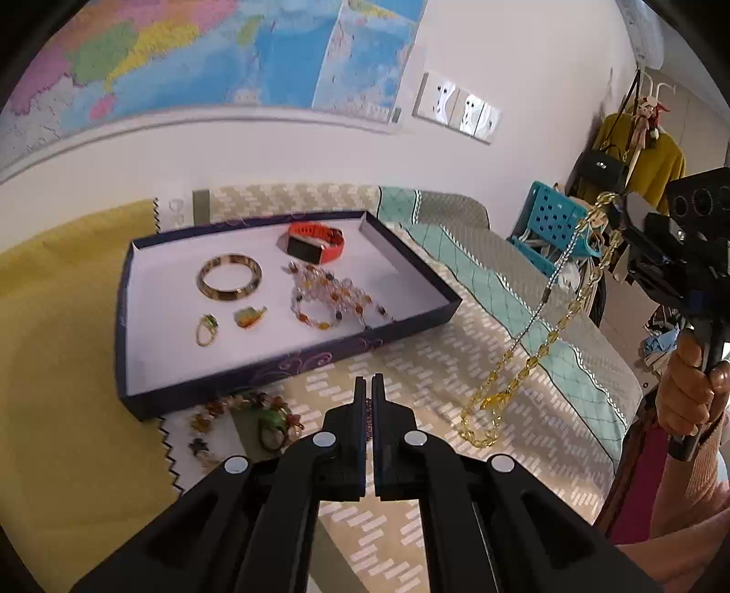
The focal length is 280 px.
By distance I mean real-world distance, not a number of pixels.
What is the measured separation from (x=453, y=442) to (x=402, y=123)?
1.499 ft

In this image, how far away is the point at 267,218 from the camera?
0.953 feet

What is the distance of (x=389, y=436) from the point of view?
0.081 m

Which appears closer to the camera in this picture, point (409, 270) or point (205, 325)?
point (205, 325)

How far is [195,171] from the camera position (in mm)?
272

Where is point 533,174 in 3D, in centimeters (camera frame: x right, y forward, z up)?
(52.9, 68.8, 44.3)

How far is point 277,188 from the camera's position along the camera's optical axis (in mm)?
342

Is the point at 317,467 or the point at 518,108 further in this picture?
the point at 518,108

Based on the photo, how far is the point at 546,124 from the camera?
0.552 metres

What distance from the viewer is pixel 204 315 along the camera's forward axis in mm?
202

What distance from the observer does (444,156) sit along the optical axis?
18.81 inches

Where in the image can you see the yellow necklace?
(538,356)

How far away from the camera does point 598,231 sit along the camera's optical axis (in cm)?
72.4

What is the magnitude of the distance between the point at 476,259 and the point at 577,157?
0.986 m

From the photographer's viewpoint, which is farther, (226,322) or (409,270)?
(409,270)

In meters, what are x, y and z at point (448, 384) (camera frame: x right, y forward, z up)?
(0.071, 0.227, -0.059)

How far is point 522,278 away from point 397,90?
371 millimetres

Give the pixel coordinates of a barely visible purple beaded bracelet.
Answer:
[368, 413]

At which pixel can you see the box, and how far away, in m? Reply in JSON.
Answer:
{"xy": [292, 365], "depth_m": 0.183}

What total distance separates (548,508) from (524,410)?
0.213 meters
